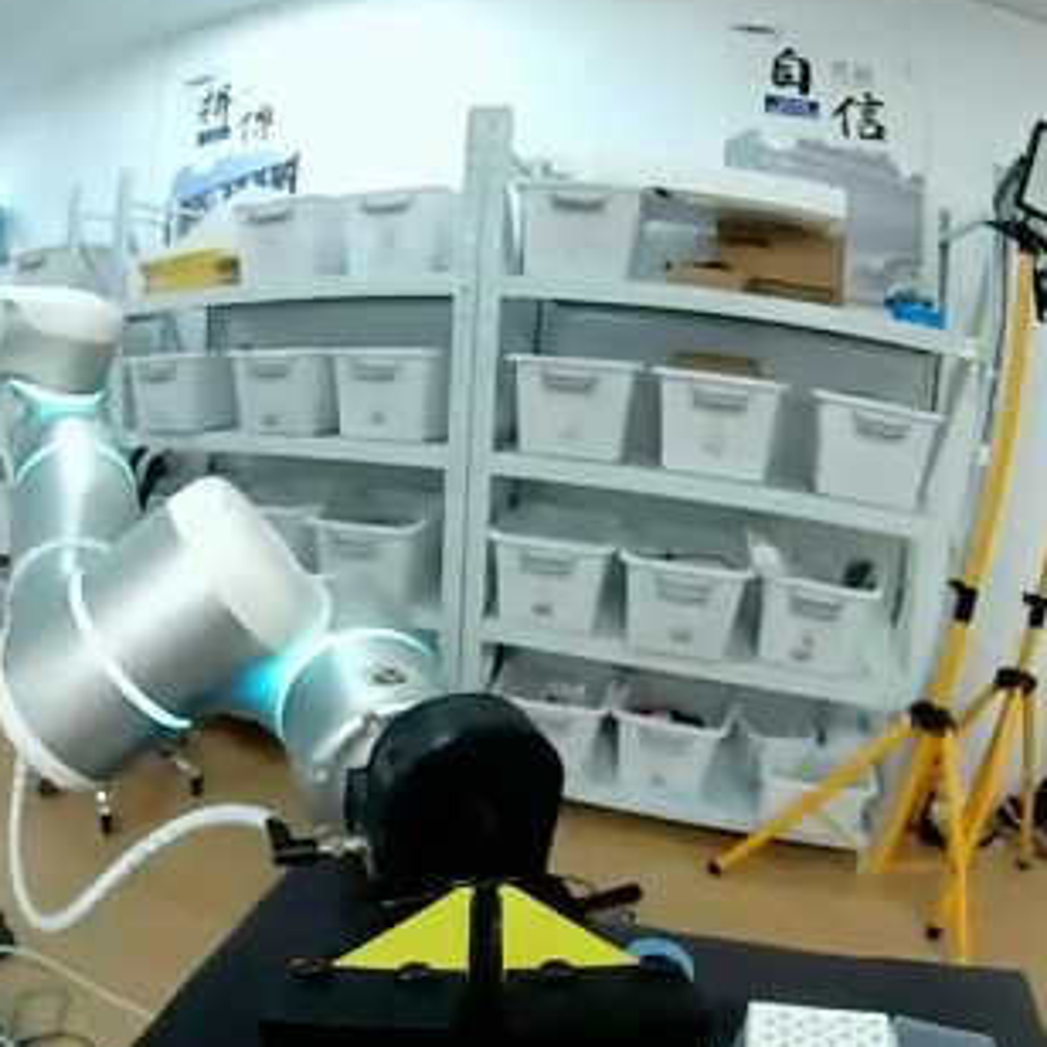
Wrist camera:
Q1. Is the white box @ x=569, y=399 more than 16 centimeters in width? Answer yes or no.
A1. Yes

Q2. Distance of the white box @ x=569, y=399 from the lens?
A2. 1526 millimeters

